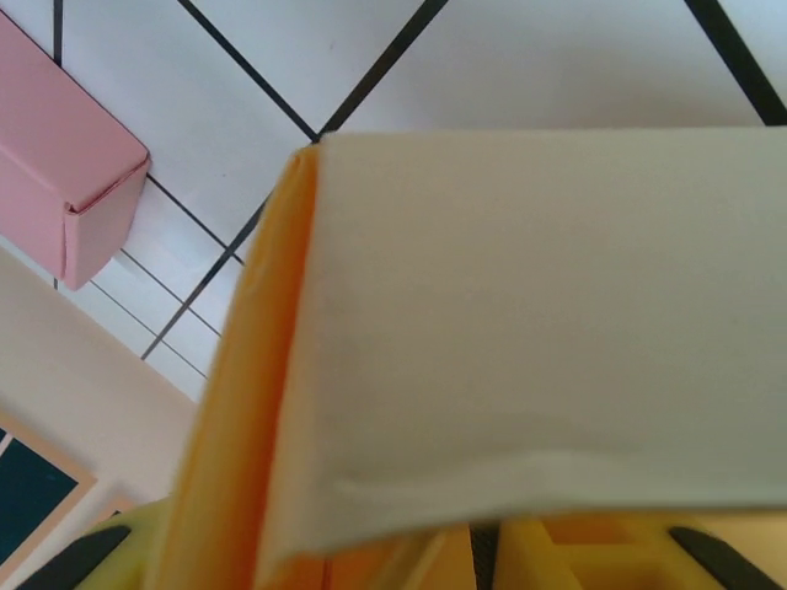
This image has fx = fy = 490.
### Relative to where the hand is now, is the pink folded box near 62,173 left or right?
Confirmed: left.

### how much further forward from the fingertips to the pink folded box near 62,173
Looks like 0.121m.

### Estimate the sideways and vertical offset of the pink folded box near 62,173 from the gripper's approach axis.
It's 0.131m to the left and 0.032m up in the gripper's frame.

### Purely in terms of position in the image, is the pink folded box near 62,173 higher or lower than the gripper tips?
In the image, the pink folded box near 62,173 appears higher than the gripper tips.

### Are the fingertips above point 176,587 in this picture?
Yes.

